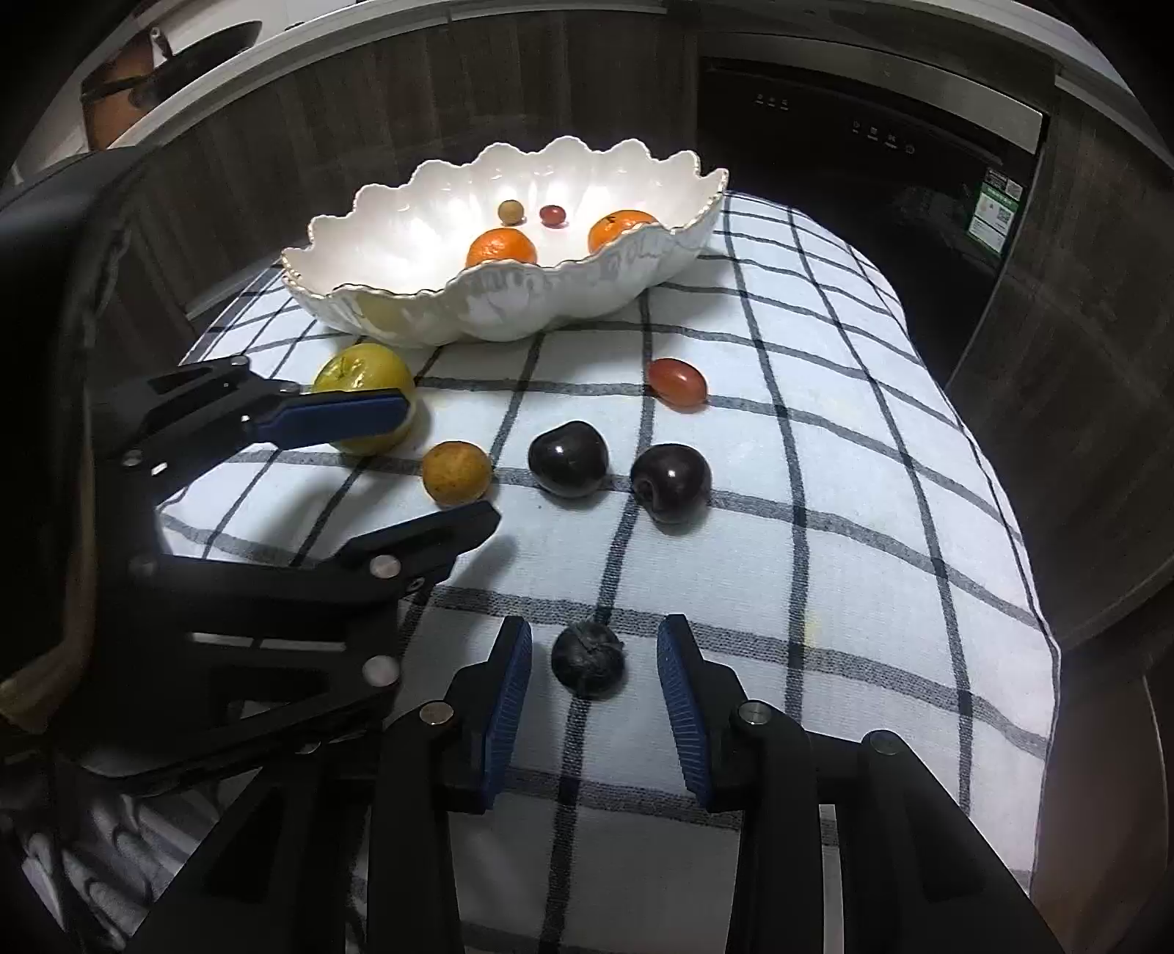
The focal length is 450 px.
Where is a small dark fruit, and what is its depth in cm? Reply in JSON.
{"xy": [588, 659], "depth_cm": 12.0}
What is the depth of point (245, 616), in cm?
7.3
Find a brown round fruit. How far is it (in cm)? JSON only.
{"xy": [456, 472], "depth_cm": 15.1}
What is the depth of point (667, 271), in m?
0.209
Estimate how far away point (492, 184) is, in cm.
31.0
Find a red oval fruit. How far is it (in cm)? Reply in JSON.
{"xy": [676, 382], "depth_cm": 18.2}
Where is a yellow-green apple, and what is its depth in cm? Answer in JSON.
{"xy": [359, 373], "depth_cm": 15.7}
